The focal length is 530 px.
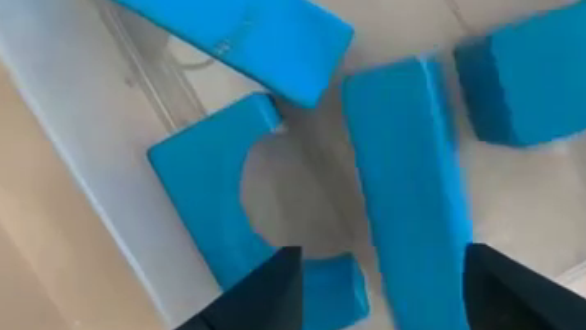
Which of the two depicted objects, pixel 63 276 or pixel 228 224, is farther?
pixel 63 276

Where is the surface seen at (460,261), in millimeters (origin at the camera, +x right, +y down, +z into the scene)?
(43, 25, 133)

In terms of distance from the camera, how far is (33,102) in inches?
6.28

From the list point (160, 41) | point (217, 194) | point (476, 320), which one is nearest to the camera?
point (476, 320)

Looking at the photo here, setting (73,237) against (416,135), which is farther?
(73,237)

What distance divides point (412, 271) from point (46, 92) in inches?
4.52

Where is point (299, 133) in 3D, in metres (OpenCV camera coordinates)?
(0.002, -0.009, 0.158)

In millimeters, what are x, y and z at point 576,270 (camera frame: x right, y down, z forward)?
(90, 33, 160)

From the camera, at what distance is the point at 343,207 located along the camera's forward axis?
0.525 feet

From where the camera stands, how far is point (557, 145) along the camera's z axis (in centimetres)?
15.7

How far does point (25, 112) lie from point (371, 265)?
11.1 centimetres

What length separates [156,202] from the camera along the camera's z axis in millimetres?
162

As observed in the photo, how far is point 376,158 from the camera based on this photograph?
134 mm

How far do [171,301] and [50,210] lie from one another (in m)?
0.044

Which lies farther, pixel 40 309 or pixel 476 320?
pixel 40 309

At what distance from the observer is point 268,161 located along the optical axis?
0.523ft

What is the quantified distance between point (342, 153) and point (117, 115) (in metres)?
0.066

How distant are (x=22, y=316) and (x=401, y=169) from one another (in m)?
0.122

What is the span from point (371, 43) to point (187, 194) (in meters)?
0.069

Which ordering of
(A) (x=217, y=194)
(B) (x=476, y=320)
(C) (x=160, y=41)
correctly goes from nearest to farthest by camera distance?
1. (B) (x=476, y=320)
2. (A) (x=217, y=194)
3. (C) (x=160, y=41)

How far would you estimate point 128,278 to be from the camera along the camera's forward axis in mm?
164

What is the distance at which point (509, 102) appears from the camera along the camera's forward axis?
123 mm

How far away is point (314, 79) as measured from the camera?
13.7 centimetres
